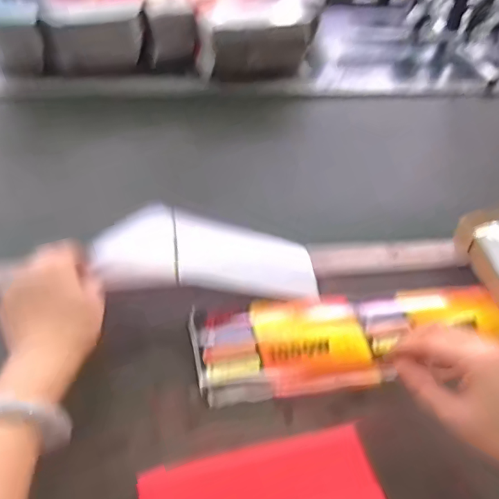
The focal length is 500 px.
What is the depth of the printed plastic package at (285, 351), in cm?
50.4
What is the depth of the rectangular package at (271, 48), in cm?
91.2
